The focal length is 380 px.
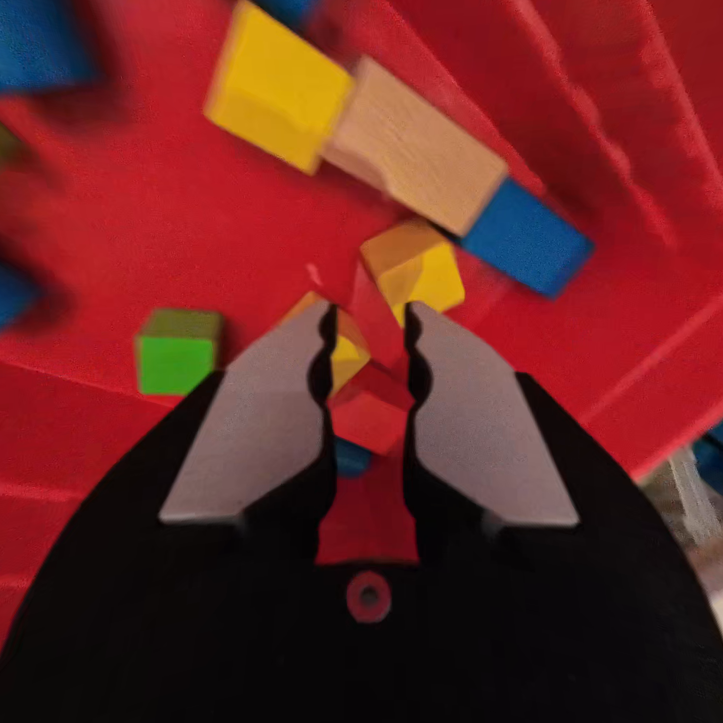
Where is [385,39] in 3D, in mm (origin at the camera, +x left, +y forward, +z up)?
(-8, 116, 106)

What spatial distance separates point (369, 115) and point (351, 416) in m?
0.123

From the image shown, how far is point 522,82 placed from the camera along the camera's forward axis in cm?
10.5

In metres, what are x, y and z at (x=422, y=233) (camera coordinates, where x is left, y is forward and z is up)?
(-0.024, 0.143, 0.051)

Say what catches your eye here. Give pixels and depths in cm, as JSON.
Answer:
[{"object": "small red block", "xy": [369, 413], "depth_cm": 18.2}]

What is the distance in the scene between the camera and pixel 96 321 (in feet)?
0.508

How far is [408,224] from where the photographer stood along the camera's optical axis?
153 millimetres

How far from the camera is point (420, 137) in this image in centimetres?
11.2

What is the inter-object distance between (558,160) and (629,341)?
74mm

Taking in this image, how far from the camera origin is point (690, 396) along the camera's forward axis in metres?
0.126

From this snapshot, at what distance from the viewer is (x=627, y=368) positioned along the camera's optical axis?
0.463ft

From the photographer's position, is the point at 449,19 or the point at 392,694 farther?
the point at 449,19

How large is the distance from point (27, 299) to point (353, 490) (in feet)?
0.522

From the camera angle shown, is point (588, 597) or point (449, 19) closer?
point (588, 597)

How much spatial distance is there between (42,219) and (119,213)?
24 mm

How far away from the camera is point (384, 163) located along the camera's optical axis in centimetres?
11.4

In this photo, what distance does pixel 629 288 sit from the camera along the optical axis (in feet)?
0.489
